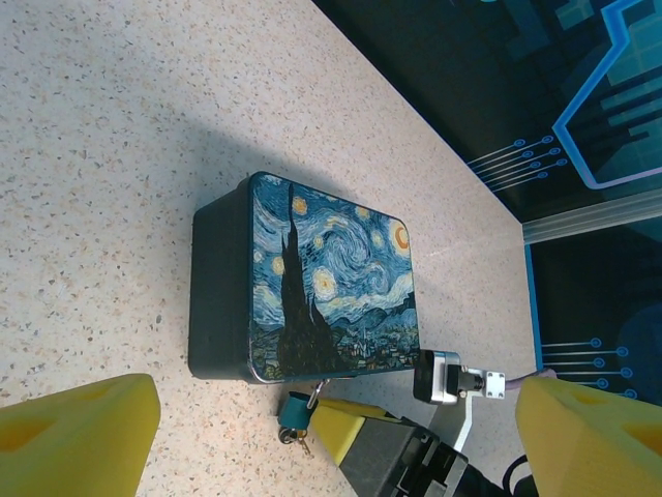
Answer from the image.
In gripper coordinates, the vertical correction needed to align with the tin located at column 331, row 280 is 7.4 centimetres down.
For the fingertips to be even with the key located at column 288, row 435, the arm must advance 14.2 centimetres.
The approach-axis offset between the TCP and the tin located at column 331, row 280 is 17.1 centimetres.
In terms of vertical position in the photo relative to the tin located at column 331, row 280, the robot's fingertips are further down.
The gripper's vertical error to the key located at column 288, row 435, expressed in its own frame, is 19.7 centimetres down.
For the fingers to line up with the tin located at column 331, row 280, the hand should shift 0.4 centimetres to the left.
